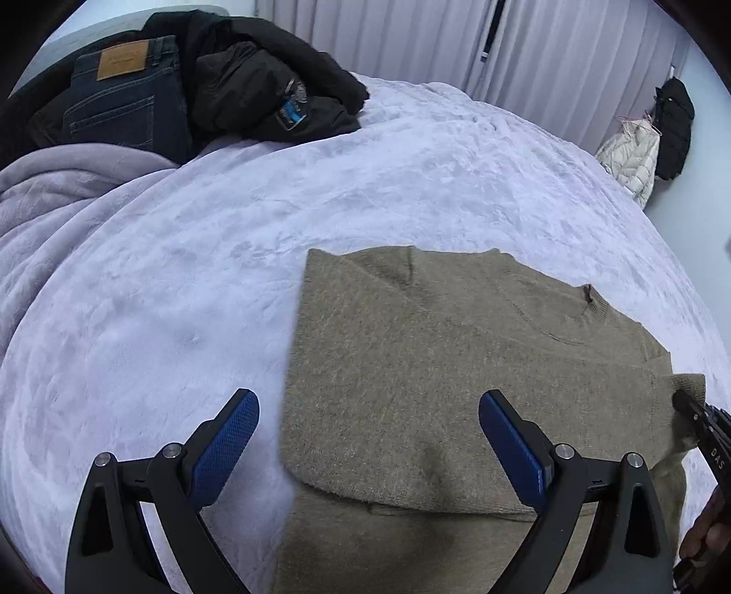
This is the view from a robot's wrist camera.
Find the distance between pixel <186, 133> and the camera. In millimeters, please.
316

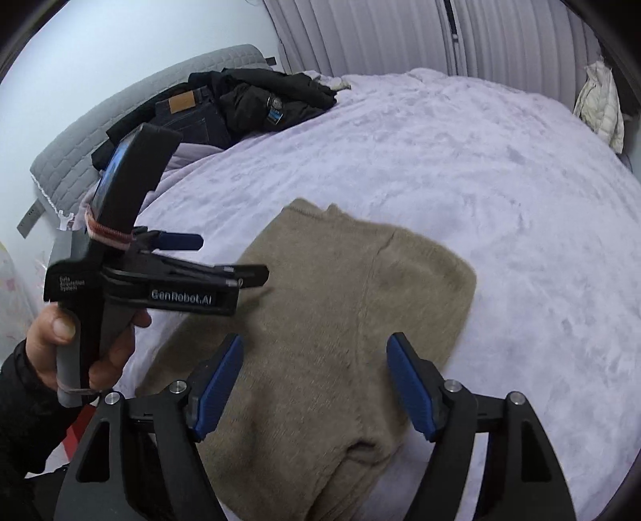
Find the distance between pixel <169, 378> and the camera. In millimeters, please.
164

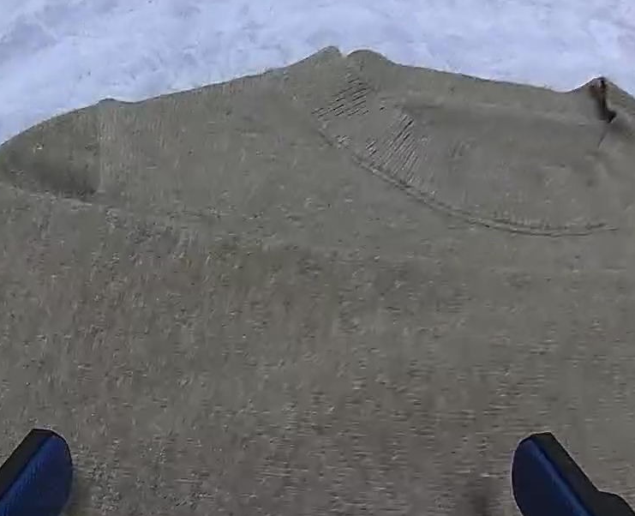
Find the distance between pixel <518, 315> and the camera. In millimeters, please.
157

